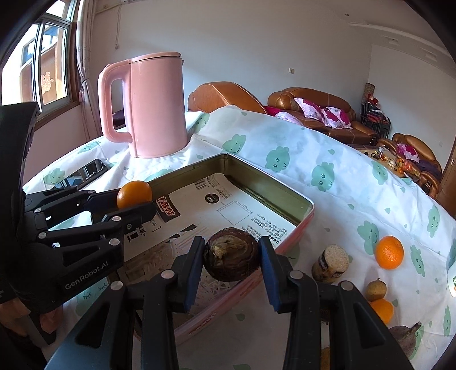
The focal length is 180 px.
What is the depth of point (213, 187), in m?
0.250
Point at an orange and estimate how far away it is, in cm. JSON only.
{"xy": [135, 193], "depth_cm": 14.2}
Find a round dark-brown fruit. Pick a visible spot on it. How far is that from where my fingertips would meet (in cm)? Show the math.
Where the fingertips would meet: at (231, 244), depth: about 12.9 cm
Round dark-brown fruit: at (230, 256), depth: about 9.9 cm
Ahead = object depth - fingertip depth = 9.9 - 12.9 = -3.0 cm
Right of the fingertips: about -0.1 cm
Down from the fingertips: about -0.1 cm
Total distance = sqrt(ahead^2 + right^2 + down^2) = sqrt((-3.0)^2 + (-0.1)^2 + (-0.1)^2) = 3.0 cm
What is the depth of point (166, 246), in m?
0.173
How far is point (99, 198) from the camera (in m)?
0.131
